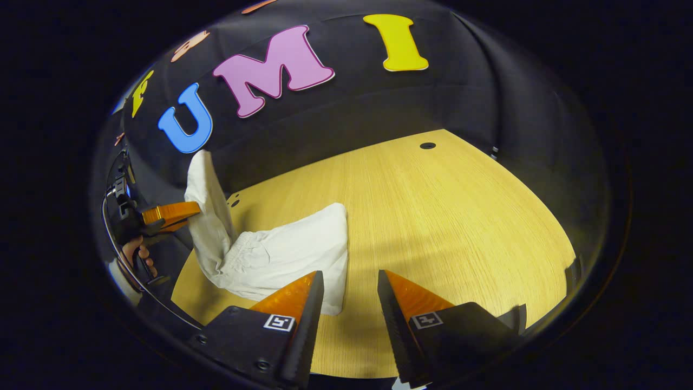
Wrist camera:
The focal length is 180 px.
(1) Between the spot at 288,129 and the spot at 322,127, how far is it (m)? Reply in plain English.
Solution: Best guess: 0.131 m.
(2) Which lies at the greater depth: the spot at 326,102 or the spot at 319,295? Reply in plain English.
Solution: It would be the spot at 326,102.
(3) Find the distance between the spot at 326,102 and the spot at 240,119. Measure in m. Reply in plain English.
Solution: Around 0.340 m.
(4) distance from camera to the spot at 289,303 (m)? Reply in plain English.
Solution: 0.090 m, roughly.
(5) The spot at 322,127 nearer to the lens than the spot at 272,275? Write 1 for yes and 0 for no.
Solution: 0
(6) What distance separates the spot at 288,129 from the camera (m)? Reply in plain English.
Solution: 0.581 m, roughly.
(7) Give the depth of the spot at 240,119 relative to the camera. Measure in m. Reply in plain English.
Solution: It's roughly 0.508 m from the lens.
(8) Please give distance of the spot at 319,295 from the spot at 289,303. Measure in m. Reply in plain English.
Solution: That's roughly 0.028 m.
